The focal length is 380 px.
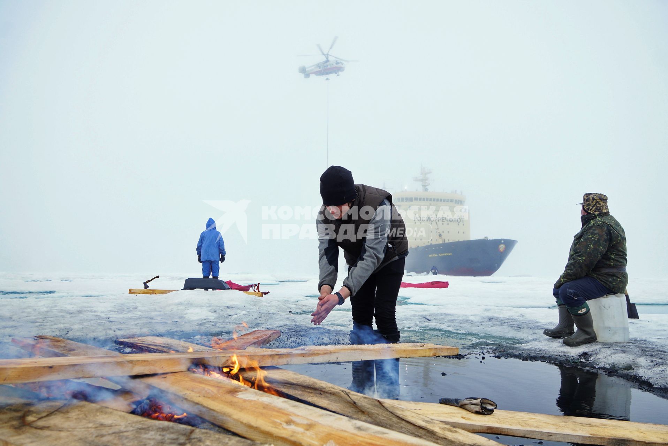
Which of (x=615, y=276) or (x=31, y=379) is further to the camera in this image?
(x=615, y=276)

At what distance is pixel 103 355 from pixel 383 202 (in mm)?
2051

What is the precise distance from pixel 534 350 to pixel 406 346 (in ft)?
7.49

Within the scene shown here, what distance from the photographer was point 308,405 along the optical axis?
1459 mm

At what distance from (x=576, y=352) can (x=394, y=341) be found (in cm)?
215

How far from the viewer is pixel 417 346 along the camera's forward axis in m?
2.64

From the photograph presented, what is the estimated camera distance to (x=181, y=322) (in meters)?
5.67

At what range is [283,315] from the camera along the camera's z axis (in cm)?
672

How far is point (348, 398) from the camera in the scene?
5.41ft

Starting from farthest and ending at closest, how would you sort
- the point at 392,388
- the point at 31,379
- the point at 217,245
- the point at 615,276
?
the point at 217,245
the point at 615,276
the point at 392,388
the point at 31,379

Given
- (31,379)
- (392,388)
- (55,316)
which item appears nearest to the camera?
(31,379)

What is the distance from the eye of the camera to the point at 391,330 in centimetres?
296

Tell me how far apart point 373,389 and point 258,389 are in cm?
106

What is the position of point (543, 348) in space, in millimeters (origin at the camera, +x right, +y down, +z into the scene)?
(2252, 1352, 4141)

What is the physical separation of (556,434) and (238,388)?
135 cm

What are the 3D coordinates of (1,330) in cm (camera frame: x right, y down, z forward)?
(-393, 127, 455)

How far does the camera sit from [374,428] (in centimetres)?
123

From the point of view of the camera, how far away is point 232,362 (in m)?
2.01

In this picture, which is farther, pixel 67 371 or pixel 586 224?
pixel 586 224

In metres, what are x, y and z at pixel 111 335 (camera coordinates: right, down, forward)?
(-2.56, 1.29, 4.43)

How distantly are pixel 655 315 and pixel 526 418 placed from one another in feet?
22.8

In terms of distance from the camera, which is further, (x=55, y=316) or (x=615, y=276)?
(x=55, y=316)

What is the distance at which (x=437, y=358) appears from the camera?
12.8ft
